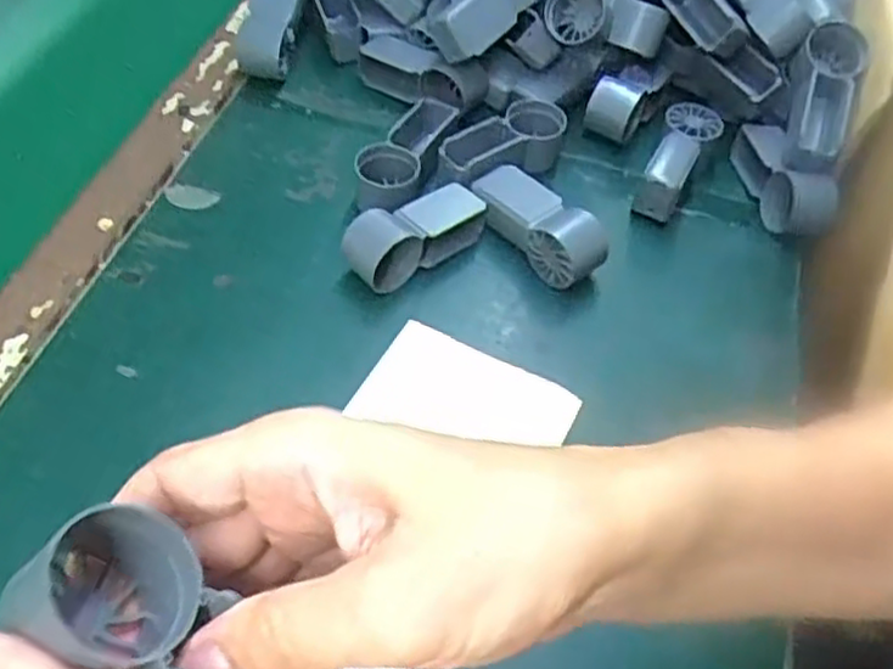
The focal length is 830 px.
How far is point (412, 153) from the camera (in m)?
0.510
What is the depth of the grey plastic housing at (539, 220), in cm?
50.7
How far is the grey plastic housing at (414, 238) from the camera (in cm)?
49.1
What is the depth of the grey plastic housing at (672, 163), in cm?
54.4
